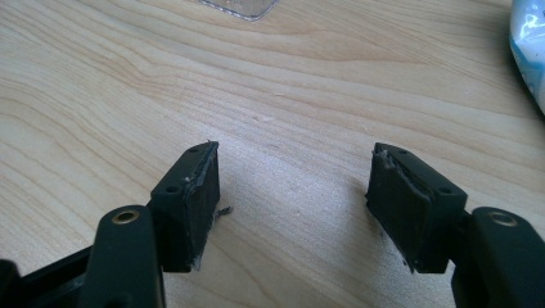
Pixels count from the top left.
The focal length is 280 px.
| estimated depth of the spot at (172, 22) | 6.2 inches. |
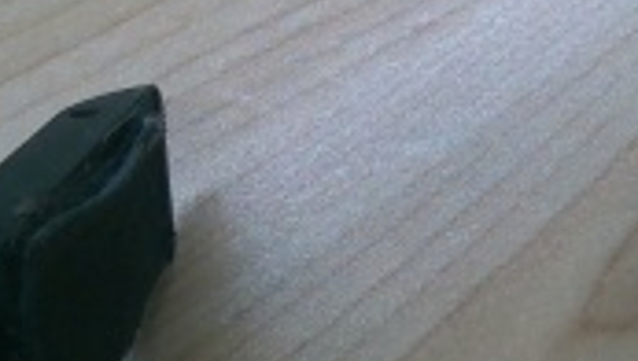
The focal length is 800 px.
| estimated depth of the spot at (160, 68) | 4.6 inches. |
